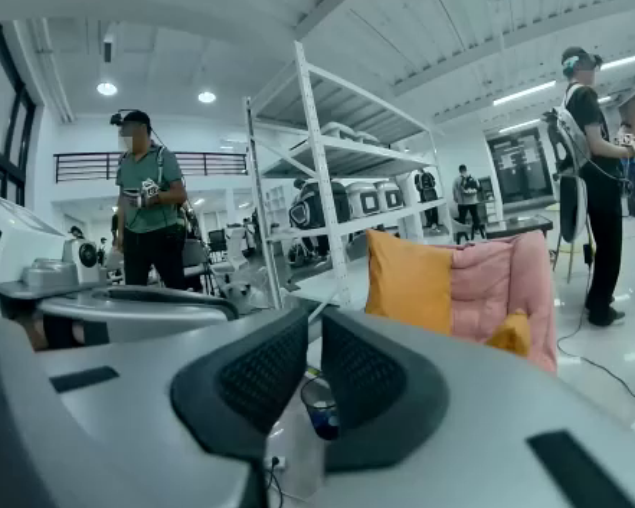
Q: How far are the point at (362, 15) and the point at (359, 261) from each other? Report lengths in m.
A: about 2.371m
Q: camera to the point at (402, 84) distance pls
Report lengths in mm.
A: about 2479mm
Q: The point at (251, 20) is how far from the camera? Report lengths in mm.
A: about 1157mm
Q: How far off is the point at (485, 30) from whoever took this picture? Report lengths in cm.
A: about 129.2cm
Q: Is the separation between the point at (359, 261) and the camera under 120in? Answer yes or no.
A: yes
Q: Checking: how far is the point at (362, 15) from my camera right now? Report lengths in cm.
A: about 124.4cm
